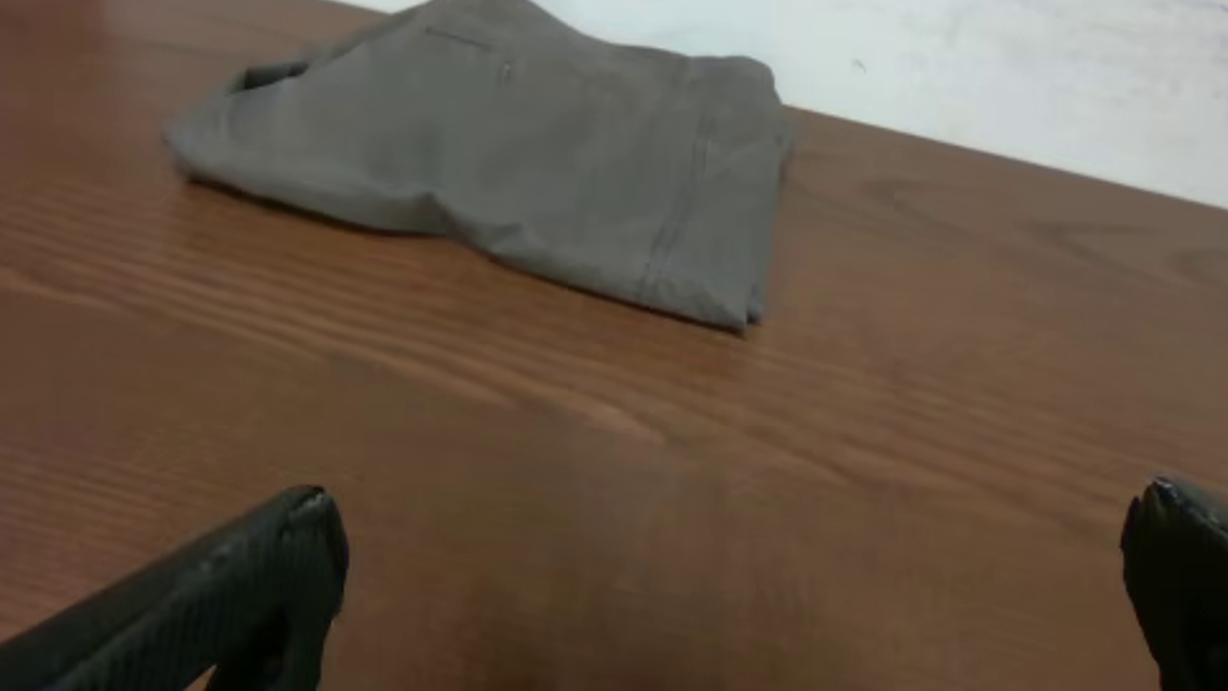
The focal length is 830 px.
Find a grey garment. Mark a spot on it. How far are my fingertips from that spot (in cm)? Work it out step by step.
Where the fingertips would meet: pixel (728, 527), depth ≈ 9.5 cm
Grey garment: pixel (536, 141), depth ≈ 42.0 cm
Forward = object depth − fingertip depth = 42.0 − 9.5 = 32.5 cm
Right of the fingertips ≈ -10.1 cm
Down from the fingertips ≈ -8.1 cm
Distance = √(forward² + right² + down²) = √(32.5² + (-10.1)² + (-8.1)²) = 35.0 cm
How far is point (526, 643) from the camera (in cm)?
24.4
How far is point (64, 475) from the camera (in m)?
0.259
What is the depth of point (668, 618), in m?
0.259
